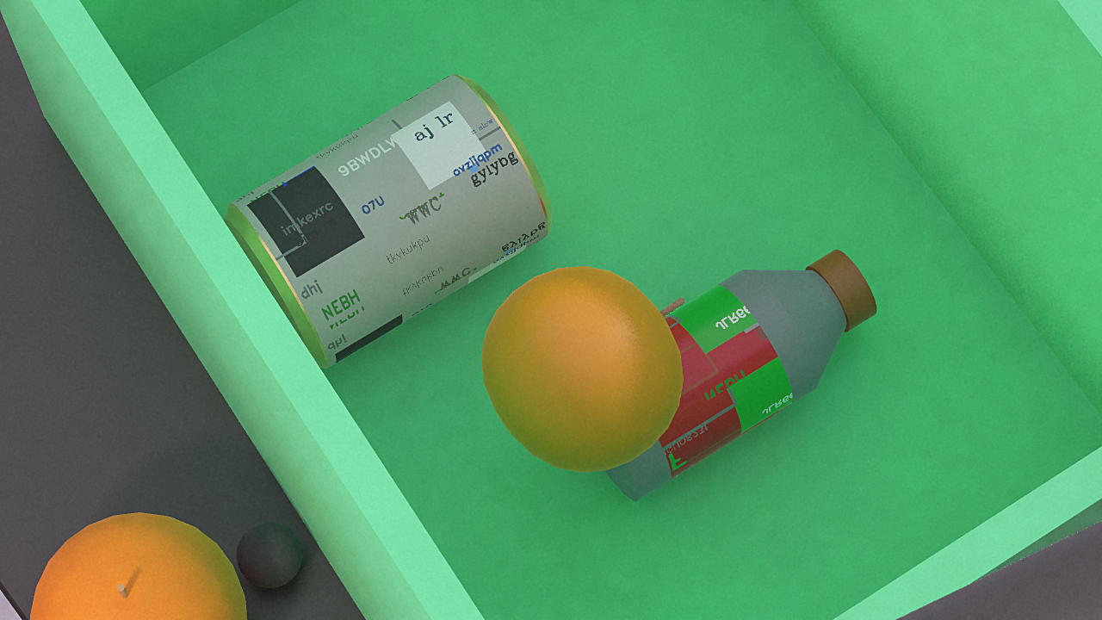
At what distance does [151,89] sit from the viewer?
117.6 cm

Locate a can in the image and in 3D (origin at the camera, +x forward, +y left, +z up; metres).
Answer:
(393, 217), at (1.078, 0.060, 0.035)

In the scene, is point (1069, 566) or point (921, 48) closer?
point (1069, 566)

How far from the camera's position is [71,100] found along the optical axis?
3.334 feet

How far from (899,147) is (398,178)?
218 mm

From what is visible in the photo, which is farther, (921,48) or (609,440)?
(921,48)

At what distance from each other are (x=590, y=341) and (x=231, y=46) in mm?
263

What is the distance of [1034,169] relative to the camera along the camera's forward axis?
104.7 cm

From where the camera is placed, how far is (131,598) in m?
1.03

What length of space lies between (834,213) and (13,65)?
0.34 m

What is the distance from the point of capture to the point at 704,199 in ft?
3.80

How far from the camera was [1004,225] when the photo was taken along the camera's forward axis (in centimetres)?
110.6

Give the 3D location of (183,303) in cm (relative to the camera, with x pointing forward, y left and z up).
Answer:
(106.0, 13.7, 0.2)

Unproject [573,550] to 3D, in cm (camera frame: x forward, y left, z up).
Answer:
(110.7, -0.9, -9.3)

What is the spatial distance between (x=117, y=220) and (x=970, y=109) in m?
0.34

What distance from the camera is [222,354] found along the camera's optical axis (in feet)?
3.38

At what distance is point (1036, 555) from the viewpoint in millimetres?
587
